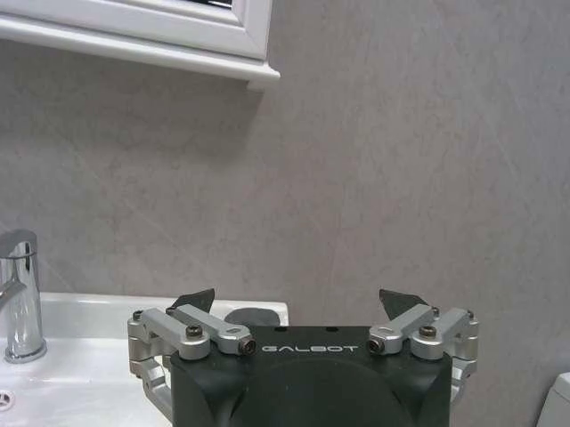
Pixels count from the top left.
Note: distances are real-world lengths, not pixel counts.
[request] I'm wondering how far pixel column 61, row 58 is from pixel column 134, row 145.
[reply] 149 mm
[request] I'm wondering how far pixel column 326, row 163 is from pixel column 21, row 287.
[reply] 479 mm
[request] I'm wondering how far pixel column 247, row 189 is from pixel column 15, row 342.
[reply] 401 mm
[request] From this vantage point, how far off is pixel column 247, row 189?
[reply] 568 mm
